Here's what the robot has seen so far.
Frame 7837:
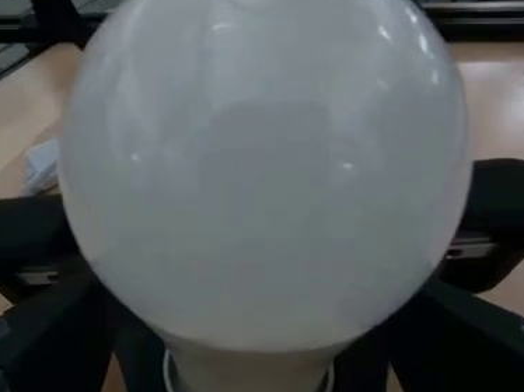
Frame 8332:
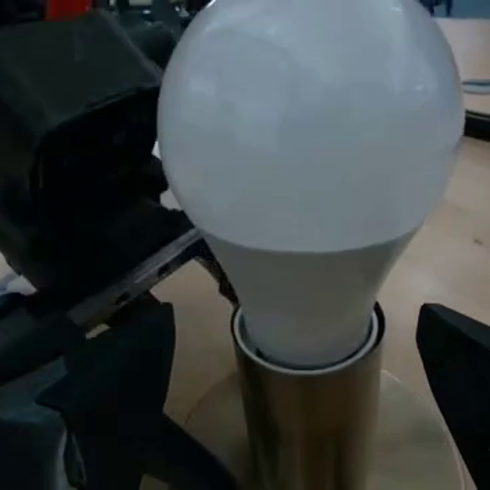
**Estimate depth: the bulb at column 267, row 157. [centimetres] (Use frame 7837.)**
5.7 centimeters

